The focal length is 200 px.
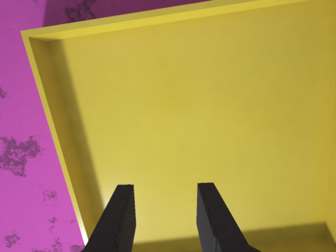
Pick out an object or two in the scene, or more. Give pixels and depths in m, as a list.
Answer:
- tray (198, 117): 0.208 m

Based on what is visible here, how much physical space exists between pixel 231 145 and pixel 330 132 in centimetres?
10.6

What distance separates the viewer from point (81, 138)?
214 millimetres

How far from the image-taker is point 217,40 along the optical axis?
0.189 meters

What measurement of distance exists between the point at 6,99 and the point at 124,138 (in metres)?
0.128

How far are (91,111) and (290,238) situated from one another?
11.07 inches

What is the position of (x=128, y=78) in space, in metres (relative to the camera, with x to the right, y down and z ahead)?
(-0.040, -0.048, 0.198)

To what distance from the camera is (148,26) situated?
186 millimetres

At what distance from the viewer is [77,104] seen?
0.205 metres

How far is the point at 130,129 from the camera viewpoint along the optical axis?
211mm

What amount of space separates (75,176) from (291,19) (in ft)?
0.858

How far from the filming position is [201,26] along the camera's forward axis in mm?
186

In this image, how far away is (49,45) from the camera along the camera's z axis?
190 millimetres

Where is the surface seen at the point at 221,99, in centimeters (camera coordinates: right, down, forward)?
(5.5, -2.7, 20.3)

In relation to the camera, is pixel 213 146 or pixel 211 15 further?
pixel 213 146

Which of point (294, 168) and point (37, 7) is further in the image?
point (294, 168)

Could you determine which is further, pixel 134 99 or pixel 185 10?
pixel 134 99

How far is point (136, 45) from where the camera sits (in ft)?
0.624
